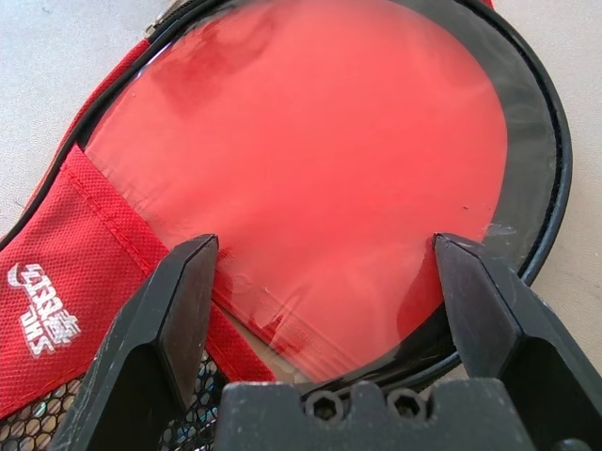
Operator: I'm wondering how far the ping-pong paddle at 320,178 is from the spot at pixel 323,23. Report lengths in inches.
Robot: Just about 2.8 inches.
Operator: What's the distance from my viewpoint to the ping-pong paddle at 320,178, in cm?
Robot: 13.4 centimeters, roughly.
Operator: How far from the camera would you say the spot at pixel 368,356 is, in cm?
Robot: The spot at pixel 368,356 sits about 11.1 centimeters away.
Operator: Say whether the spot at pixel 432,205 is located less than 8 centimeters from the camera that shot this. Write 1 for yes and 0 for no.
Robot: 0
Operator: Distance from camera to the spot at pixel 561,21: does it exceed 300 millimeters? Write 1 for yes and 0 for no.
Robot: 0
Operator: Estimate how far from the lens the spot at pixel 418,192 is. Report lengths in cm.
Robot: Estimated at 13.0 centimeters.
